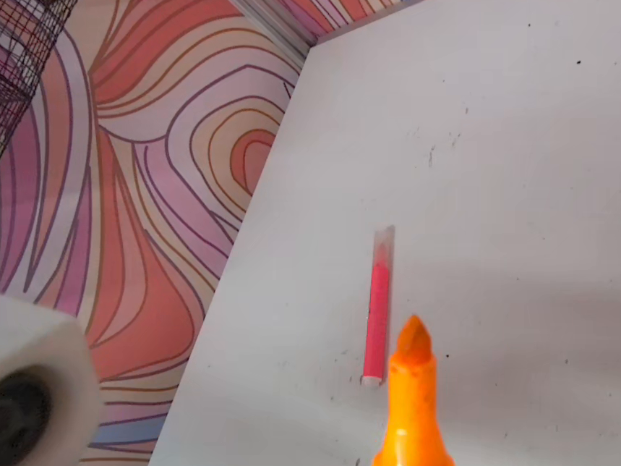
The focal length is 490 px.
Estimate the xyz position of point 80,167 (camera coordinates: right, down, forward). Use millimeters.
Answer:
(-256, -68, 639)

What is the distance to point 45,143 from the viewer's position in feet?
2.031

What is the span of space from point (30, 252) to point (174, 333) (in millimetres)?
184

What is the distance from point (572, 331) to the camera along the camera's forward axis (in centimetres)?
27.7

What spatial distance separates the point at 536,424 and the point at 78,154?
1.882 ft

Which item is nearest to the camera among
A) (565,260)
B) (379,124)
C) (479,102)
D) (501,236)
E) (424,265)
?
(565,260)

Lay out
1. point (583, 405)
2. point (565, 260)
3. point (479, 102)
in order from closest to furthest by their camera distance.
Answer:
point (583, 405), point (565, 260), point (479, 102)

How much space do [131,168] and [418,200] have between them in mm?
392

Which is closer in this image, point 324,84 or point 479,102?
point 479,102

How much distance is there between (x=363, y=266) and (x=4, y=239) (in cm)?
39.5

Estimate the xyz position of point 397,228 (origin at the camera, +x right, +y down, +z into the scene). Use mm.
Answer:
(83, -4, 444)

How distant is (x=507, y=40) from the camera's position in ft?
1.428

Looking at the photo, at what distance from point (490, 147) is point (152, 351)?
49.8 centimetres

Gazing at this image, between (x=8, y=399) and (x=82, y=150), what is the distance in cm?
59.1

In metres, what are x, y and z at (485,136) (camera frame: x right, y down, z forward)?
(0.153, -0.079, 0.406)

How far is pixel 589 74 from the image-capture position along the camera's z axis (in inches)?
13.75

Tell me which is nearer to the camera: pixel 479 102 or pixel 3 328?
pixel 3 328

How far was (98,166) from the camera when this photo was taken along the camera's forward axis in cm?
64.9

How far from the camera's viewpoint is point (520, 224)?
1.117 feet

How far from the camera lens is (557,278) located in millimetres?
299

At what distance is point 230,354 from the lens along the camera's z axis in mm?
570

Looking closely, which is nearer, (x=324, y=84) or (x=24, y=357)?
(x=24, y=357)

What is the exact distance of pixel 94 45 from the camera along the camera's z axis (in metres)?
0.648
